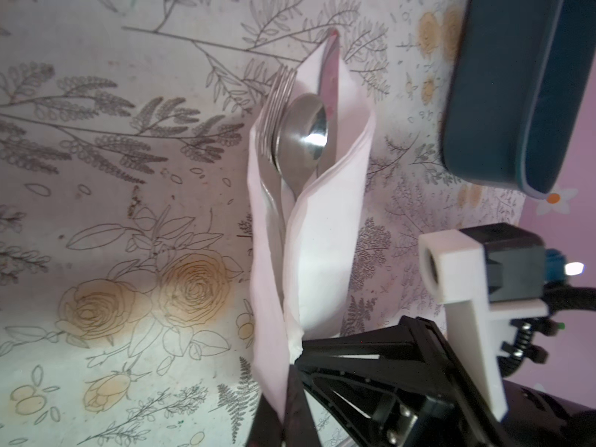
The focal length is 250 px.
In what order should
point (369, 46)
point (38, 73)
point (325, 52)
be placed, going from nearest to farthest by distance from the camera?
point (38, 73), point (325, 52), point (369, 46)

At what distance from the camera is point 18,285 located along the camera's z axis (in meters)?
0.086

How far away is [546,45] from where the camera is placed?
0.189 meters

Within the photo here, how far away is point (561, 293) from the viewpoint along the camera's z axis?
0.127 m

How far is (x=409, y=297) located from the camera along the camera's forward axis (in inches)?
10.91

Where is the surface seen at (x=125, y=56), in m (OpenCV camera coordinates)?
(-0.067, -0.060, 0.096)

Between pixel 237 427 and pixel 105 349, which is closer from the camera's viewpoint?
pixel 105 349

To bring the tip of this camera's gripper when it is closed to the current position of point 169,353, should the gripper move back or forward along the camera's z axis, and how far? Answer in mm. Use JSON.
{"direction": "forward", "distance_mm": 33}

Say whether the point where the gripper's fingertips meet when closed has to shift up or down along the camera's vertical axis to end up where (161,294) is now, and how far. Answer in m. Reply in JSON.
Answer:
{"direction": "up", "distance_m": 0.023}

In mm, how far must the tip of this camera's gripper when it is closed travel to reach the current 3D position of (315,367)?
73

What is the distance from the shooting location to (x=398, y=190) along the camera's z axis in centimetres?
22.8

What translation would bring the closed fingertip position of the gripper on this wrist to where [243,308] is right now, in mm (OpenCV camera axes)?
(-27, -6, 57)

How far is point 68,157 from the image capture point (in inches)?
3.54

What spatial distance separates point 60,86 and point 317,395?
194 mm

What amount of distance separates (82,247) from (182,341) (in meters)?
0.064

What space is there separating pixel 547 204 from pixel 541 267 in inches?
21.15

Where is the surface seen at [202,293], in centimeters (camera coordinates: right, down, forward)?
(-5.2, 3.5, 13.0)

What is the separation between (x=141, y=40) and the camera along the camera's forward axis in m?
0.099

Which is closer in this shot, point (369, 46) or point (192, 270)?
point (192, 270)

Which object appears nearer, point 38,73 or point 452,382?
point 38,73

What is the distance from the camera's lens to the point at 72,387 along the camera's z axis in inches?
3.95

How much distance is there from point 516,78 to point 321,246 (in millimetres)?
194

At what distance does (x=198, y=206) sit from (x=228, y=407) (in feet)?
0.401

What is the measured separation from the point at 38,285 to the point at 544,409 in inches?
10.32

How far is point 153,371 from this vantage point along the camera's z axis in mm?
121

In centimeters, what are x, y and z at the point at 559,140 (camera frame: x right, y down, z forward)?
(28.2, -8.3, 29.4)

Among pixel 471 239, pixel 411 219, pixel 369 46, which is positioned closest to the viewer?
pixel 471 239
